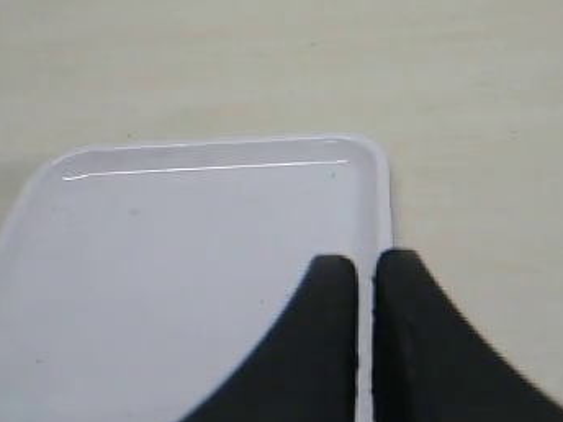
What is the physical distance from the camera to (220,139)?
45.9 cm

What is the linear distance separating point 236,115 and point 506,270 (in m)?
0.205

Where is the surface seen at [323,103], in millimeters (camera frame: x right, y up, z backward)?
(26, 67, -500)

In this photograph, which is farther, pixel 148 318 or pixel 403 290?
pixel 148 318

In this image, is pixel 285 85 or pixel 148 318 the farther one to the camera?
pixel 285 85

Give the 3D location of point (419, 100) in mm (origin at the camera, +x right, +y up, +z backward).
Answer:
(85, 68, -490)

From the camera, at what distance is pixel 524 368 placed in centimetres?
33.0

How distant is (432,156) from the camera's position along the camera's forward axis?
44.5cm

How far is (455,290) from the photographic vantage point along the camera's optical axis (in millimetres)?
366

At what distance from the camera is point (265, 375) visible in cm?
8.4

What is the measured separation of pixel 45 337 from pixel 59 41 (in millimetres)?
301

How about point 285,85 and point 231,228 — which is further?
point 285,85

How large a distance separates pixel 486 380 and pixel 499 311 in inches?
11.22

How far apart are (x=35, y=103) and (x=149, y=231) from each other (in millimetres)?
172

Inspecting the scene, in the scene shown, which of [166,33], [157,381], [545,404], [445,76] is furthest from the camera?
[166,33]

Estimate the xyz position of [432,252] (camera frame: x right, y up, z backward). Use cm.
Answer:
(7.3, -2.0, -38.7)

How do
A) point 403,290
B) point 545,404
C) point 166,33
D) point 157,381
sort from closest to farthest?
1. point 545,404
2. point 403,290
3. point 157,381
4. point 166,33

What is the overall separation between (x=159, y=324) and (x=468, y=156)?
0.621 ft

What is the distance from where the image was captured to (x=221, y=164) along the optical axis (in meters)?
0.456

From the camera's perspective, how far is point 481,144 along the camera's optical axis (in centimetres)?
44.7

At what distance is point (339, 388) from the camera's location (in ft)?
0.267

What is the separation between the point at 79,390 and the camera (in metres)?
0.353
